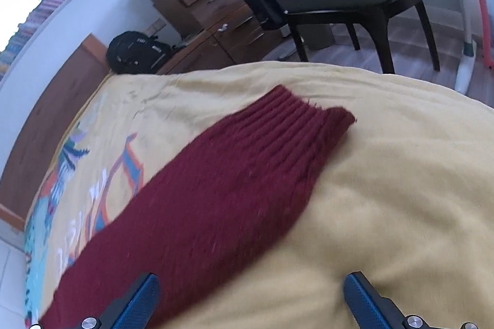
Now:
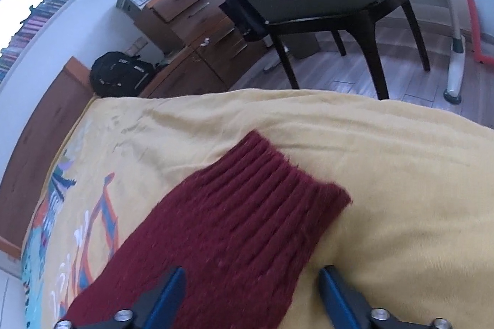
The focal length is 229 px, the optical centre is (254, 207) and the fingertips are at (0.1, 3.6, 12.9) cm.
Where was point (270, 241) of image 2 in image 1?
[293, 151]
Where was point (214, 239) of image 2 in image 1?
[245, 157]
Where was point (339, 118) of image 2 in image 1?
[349, 79]
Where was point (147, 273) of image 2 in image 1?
[178, 192]
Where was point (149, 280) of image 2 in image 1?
[179, 198]
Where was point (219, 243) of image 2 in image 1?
[249, 159]
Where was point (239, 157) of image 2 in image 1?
[267, 102]
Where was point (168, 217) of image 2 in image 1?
[201, 149]
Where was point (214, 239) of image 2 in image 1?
[245, 158]
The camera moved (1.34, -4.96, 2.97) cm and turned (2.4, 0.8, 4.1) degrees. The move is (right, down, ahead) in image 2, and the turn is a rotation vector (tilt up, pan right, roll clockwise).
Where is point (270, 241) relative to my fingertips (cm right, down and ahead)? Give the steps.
Same point in image 1: (293, 151)
Lens distortion: small
With the camera's turn undone = (293, 151) rotated by (-2.4, -0.8, -4.1) degrees = (286, 159)
Shift in y = 159 − 241 = -82 px
Pixels from centre = 159 − 207 = -48 px
Depth = (focal length × move down − pixels from centre × move ahead) ÷ shift = (229 × (-4.96) − (-48) × 2.97) ÷ (-82) = (-1135.84 − (-142.56)) ÷ (-82) = -993.28 ÷ (-82) = 12.1 cm
Right of the camera = (x − centre x) × depth ÷ focal length = (270 − 254) × 12.1 ÷ 229 = 0.8 cm
Down from the camera = (y − centre y) × depth ÷ focal length = (241 − 207) × 12.1 ÷ 229 = 1.8 cm
From the fingertips = (right, down, depth) − fingertips = (0.8, 1.8, 12.1) − (0.1, 3.6, 12.9) = (0.7, -1.8, -0.8) cm
Between the fingers? no
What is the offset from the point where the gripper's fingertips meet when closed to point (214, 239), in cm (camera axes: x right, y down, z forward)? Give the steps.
Same point in image 1: (245, 157)
Lens distortion: small
With the camera's turn undone = (245, 157) rotated by (-2.4, -0.8, -4.1) degrees = (239, 168)
Shift in y = 168 − 239 = -71 px
Pixels from centre = 168 − 207 = -39 px
Depth = (focal length × move down − pixels from centre × move ahead) ÷ shift = (229 × (-4.96) − (-39) × 2.97) ÷ (-71) = (-1135.84 − (-115.83)) ÷ (-71) = -1020.01 ÷ (-71) = 14.4 cm
Right of the camera = (x − centre x) × depth ÷ focal length = (214 − 254) × 14.4 ÷ 229 = -2.5 cm
Down from the camera = (y − centre y) × depth ÷ focal length = (239 − 207) × 14.4 ÷ 229 = 2.0 cm
From the fingertips = (right, down, depth) − fingertips = (-2.5, 2.0, 14.4) − (0.1, 3.6, 12.9) = (-2.6, -1.6, 1.5) cm
Between the fingers? no
